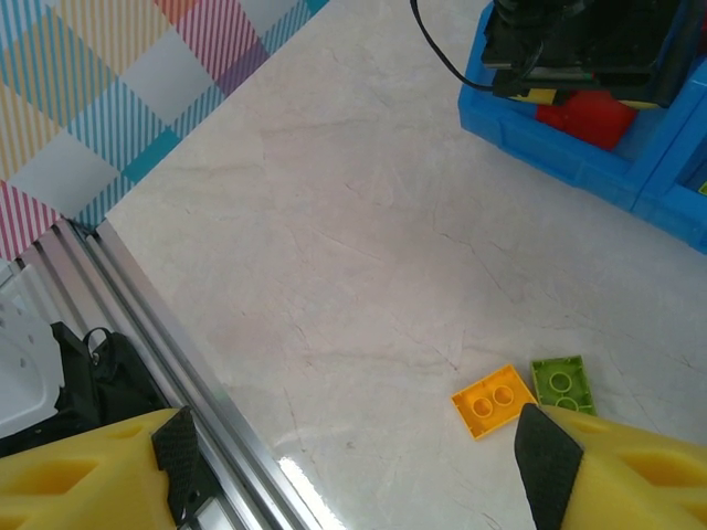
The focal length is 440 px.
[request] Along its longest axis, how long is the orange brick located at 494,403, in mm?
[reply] About 47 mm.
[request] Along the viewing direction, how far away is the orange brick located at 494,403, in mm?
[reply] About 289 mm.
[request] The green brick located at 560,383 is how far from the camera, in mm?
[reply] About 281 mm.
